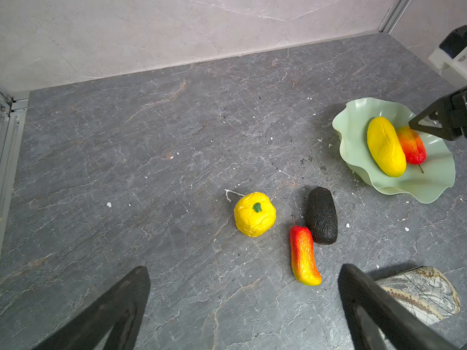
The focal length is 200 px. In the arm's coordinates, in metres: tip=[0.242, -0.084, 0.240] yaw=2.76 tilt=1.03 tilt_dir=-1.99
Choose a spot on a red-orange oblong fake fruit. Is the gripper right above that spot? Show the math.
Red-orange oblong fake fruit: at (304, 267)
Where the gripper would land: (233, 294)
Offset right in the picture ~ 0.103 m
Offset up in the picture ~ 0.030 m
Picture right, in the arm's axes = (cos(yaw), sin(yaw)) = (cos(2.76), sin(2.76)) = (-0.928, 0.372)
Picture up, in the arm's axes = (-sin(yaw), cos(yaw)) = (-0.372, -0.928)
Move = offset right * picture right + offset up * picture up = 0.103 * (-0.928, 0.372) + 0.030 * (-0.372, -0.928) = (-0.107, 0.010) m
Target = tip + move = (0.242, -0.084) + (-0.107, 0.010) = (0.135, -0.074) m
Length of the move = sqrt((-0.107)**2 + 0.010**2) = 0.107 m
Lined up (within 0.02 m)? 0.107 >= 0.02, so no
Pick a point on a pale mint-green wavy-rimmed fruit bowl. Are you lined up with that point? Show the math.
Pale mint-green wavy-rimmed fruit bowl: at (426, 185)
Where the gripper would land: (233, 294)
Offset right in the picture ~ 0.342 m
Offset up in the picture ~ 0.152 m
Picture right, in the arm's axes = (cos(yaw), sin(yaw)) = (cos(2.76), sin(2.76)) = (-0.928, 0.372)
Picture up, in the arm's axes = (-sin(yaw), cos(yaw)) = (-0.372, -0.928)
Move = offset right * picture right + offset up * picture up = 0.342 * (-0.928, 0.372) + 0.152 * (-0.372, -0.928) = (-0.374, -0.014) m
Target = tip + move = (0.242, -0.084) + (-0.374, -0.014) = (-0.132, -0.098) m
Length of the move = sqrt((-0.374)**2 + (-0.014)**2) = 0.374 m
Lined up (within 0.02 m)? 0.374 >= 0.02, so no
